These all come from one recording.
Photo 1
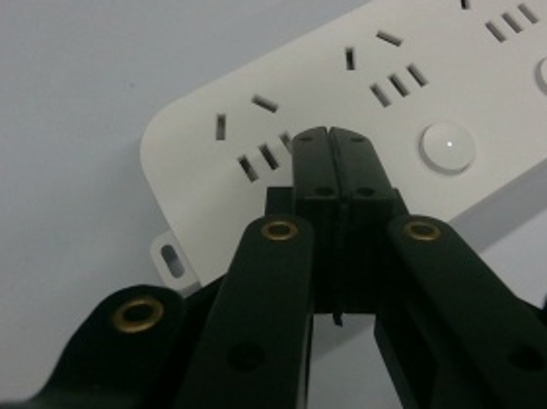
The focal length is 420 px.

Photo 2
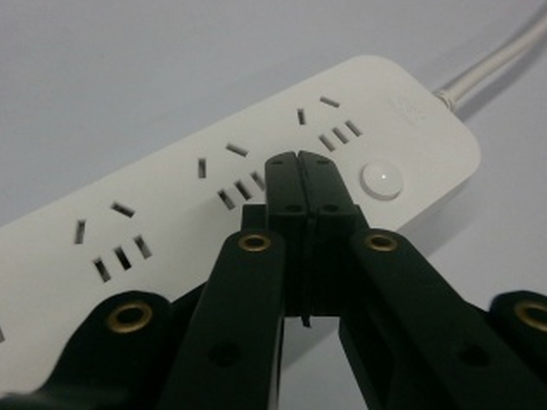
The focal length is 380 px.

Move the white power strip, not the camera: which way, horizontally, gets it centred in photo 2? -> Right.
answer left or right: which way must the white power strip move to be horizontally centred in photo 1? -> Left.
